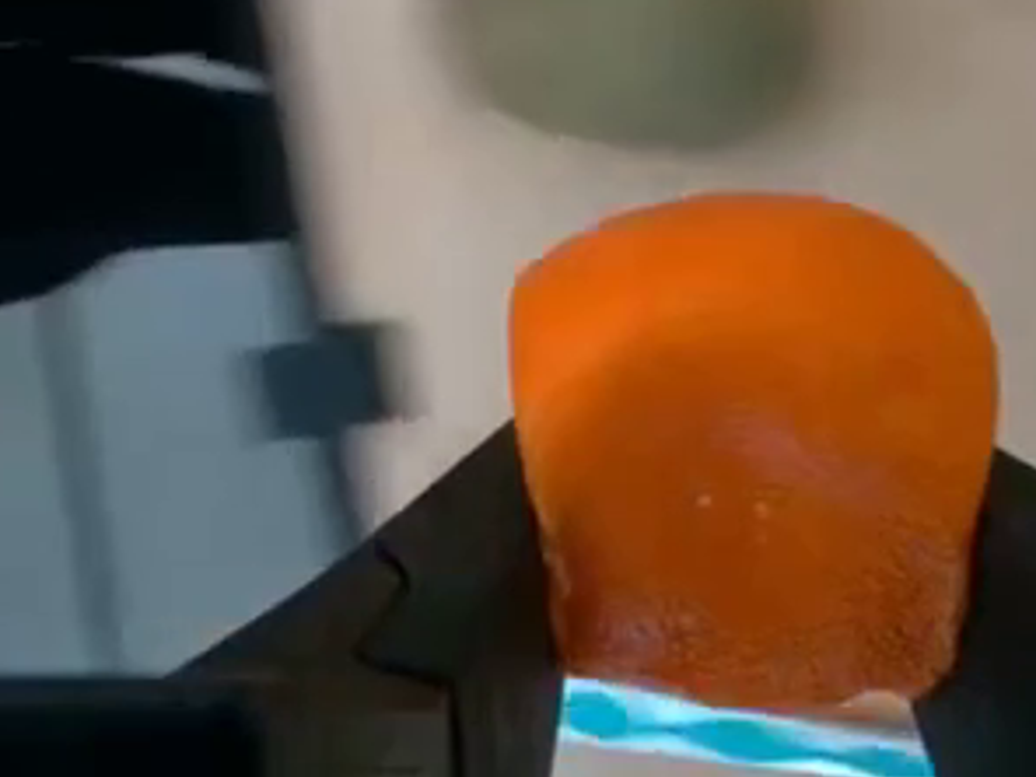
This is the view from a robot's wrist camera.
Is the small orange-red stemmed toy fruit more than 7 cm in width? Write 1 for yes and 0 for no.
0
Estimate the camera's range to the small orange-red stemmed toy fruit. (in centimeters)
7.7 cm.
